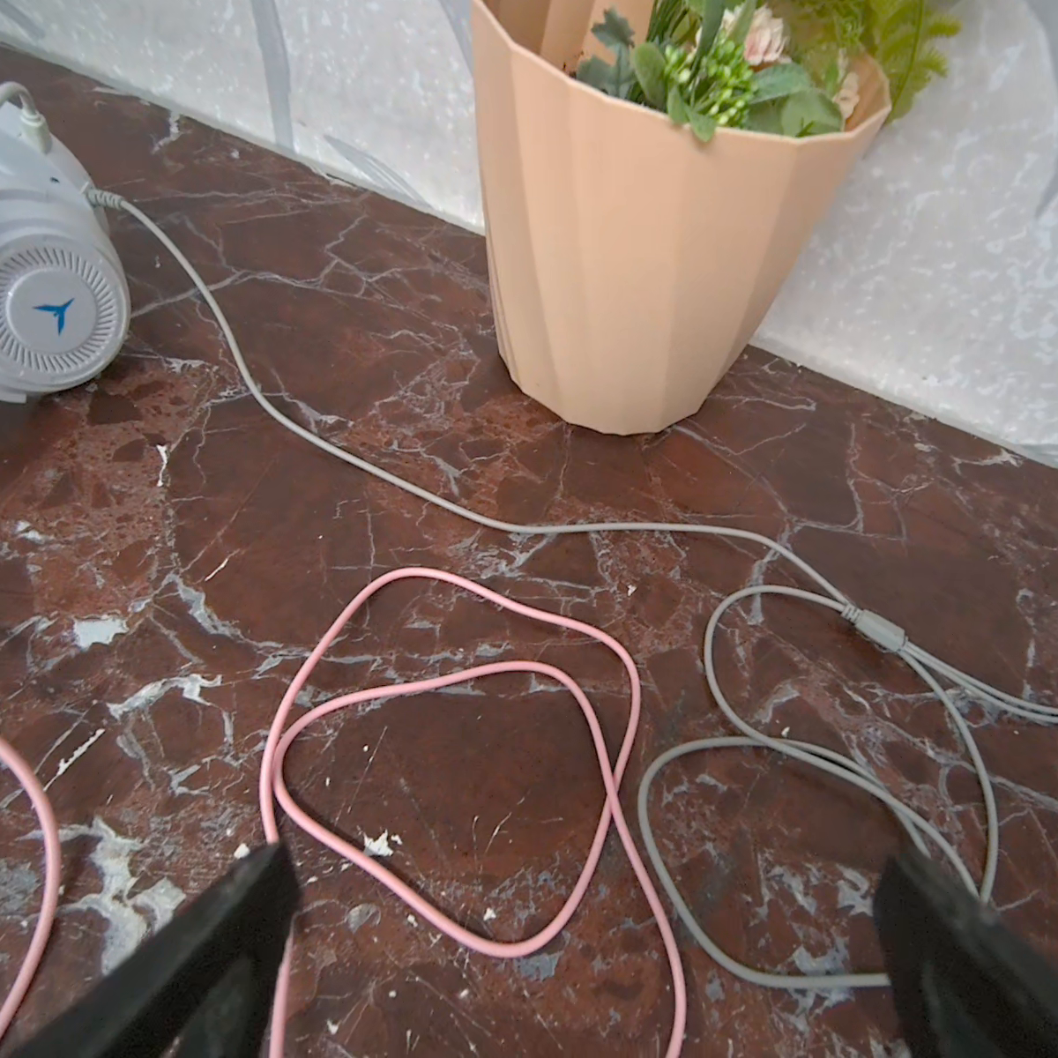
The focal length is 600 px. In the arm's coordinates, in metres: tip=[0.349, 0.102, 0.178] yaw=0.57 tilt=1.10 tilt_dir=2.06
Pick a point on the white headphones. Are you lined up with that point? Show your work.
White headphones: at (3, 295)
Where the gripper would land, going straight down: (501, 946)
Offset right in the image ≈ -0.247 m
Offset up in the image ≈ 0.231 m
Image right, in the arm's axes = (cos(yaw), sin(yaw)) = (cos(0.57), sin(0.57)) = (0.842, 0.540)
Image up, in the arm's axes = (-sin(yaw), cos(yaw)) = (-0.540, 0.842)
Move = offset right × image right + offset up × image up = -0.247 × (0.842, 0.540) + 0.231 × (-0.540, 0.842) = (-0.333, 0.061) m
Goal = tip + move = (0.349, 0.102) + (-0.333, 0.061) = (0.016, 0.163) m
Distance to move = √((-0.333)² + 0.061²) = 0.339 m
Lined up (within 0.02 m)? 0.339 ≥ 0.02, so no
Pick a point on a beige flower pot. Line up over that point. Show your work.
Beige flower pot: at (649, 229)
Where the gripper would land, going straight down: (501, 946)
Offset right in the image ≈ 0.039 m
Offset up in the image ≈ 0.234 m
Image right, in the arm's axes = (cos(yaw), sin(yaw)) = (cos(0.57), sin(0.57)) = (0.842, 0.540)
Image up, in the arm's axes = (-sin(yaw), cos(yaw)) = (-0.540, 0.842)
Move = offset right × image right + offset up × image up = 0.039 × (0.842, 0.540) + 0.234 × (-0.540, 0.842) = (-0.094, 0.218) m
Goal = tip + move = (0.349, 0.102) + (-0.094, 0.218) = (0.255, 0.320) m
Distance to move = √((-0.094)² + 0.218²) = 0.237 m
Lined up before moving (within 0.02 m)? 0.237 ≥ 0.02, so no
